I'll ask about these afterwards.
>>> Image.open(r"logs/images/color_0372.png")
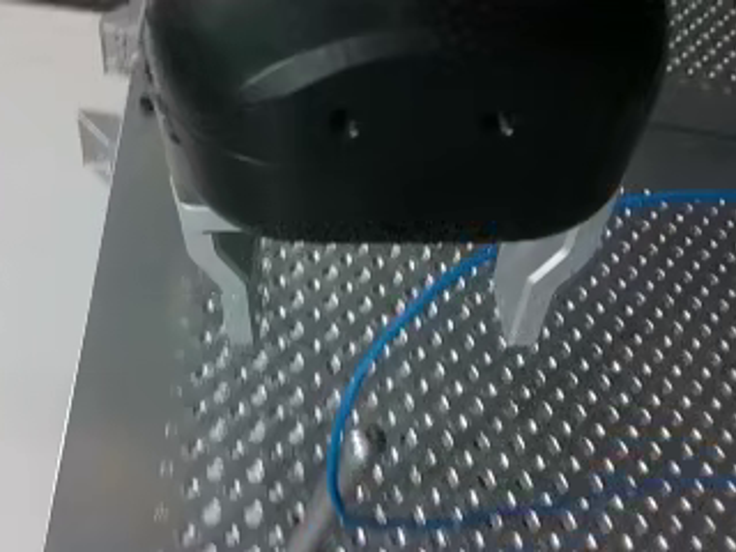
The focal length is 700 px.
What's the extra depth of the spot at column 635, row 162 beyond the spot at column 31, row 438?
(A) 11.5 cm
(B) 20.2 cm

B

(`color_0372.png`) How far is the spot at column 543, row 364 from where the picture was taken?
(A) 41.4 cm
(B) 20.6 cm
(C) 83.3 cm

A

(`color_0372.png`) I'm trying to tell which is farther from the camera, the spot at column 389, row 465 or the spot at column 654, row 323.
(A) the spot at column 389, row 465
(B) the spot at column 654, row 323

B

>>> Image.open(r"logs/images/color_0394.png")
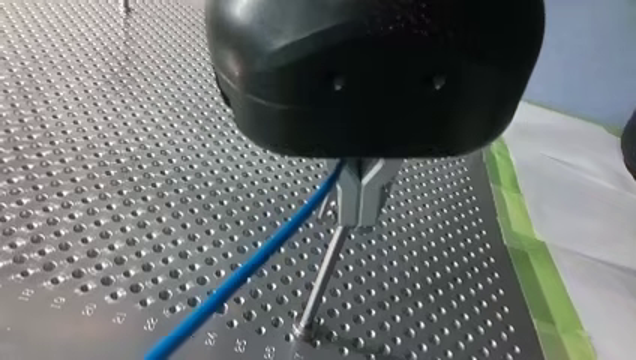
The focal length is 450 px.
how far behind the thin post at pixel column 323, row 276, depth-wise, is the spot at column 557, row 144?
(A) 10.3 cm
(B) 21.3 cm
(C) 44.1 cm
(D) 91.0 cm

C

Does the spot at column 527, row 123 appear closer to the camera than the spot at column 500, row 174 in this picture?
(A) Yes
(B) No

B

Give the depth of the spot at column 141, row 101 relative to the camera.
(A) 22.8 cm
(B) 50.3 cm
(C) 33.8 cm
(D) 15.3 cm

B

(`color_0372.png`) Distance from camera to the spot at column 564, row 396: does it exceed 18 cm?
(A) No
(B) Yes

B

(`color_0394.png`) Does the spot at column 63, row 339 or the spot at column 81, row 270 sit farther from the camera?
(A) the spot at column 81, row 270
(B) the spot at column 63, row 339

A

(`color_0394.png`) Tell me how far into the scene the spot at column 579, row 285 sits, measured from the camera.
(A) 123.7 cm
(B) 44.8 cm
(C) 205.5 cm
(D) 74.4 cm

B

